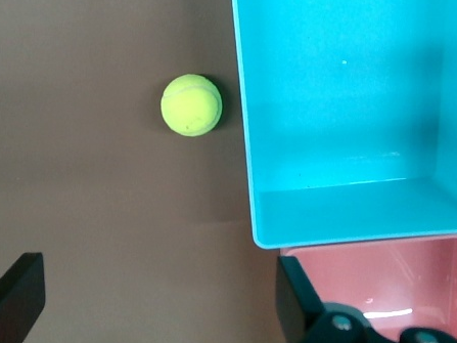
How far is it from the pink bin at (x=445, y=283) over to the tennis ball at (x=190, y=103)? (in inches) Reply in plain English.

Best guess: 16.7 inches.

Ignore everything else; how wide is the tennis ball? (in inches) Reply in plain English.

Somewhere near 2.6 inches.

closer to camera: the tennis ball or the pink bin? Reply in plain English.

The tennis ball is in front.

